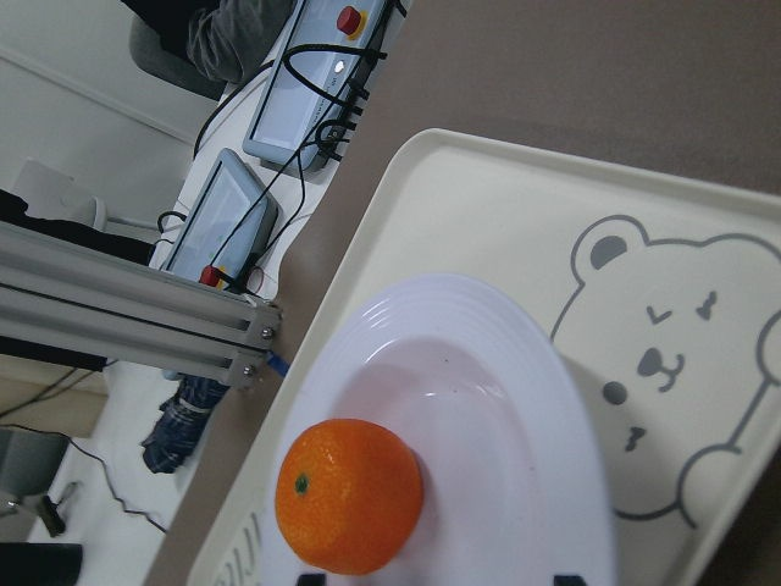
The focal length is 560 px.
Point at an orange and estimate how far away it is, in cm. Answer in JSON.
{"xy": [348, 501], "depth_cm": 21.0}
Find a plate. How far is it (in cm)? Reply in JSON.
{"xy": [441, 360], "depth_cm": 24.0}
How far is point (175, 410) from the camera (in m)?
0.693
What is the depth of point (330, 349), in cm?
29.1
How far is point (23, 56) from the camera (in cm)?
184.4
